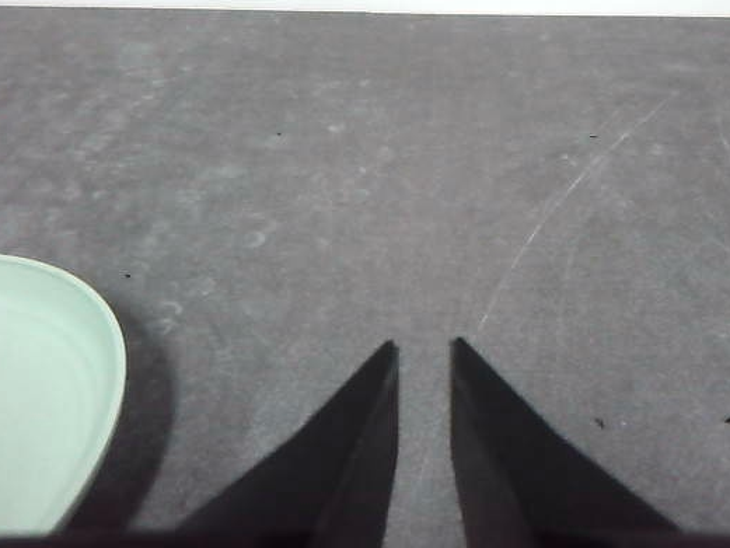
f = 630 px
For the TCP to aim directly at the green plate at [25, 394], the required in-plane correction is 16 cm left and 9 cm down.
Measured along the approach axis, the fingertips are short of the green plate at [25, 394] by 11 cm.
